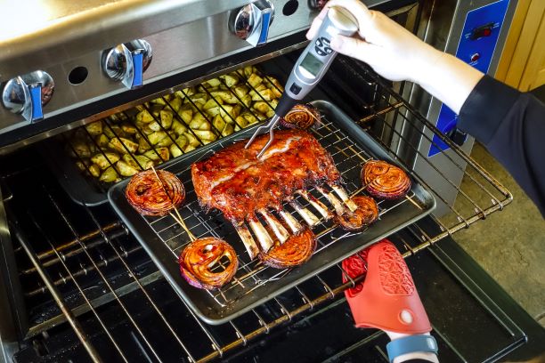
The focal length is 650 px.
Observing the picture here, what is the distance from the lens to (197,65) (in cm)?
141

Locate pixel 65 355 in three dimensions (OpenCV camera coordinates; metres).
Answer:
(-0.50, 0.42, 1.56)

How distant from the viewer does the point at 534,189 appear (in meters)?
1.28

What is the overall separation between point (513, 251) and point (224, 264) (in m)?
1.84

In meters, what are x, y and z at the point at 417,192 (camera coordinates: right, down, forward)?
(0.36, 0.03, 1.60)

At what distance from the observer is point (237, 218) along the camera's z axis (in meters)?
1.51

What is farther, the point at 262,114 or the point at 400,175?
the point at 262,114

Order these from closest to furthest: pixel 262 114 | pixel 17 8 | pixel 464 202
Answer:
pixel 17 8 < pixel 262 114 < pixel 464 202

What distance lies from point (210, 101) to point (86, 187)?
476 millimetres

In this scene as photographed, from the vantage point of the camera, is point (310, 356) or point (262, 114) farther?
point (262, 114)

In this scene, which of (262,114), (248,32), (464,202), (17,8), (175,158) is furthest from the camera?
(464,202)

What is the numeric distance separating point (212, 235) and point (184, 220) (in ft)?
0.25

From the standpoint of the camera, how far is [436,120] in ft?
7.27

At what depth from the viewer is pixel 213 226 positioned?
1.54 meters

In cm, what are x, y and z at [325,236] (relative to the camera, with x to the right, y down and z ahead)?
(12, 13, 152)

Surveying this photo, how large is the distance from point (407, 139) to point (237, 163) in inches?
35.6

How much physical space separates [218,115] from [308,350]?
76cm

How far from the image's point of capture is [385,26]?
4.14 ft

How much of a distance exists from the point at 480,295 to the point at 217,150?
0.79 m

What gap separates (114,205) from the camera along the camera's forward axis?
1533 millimetres

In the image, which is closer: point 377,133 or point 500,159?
point 500,159

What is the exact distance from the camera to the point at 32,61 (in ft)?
3.66

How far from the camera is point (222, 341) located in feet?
5.27
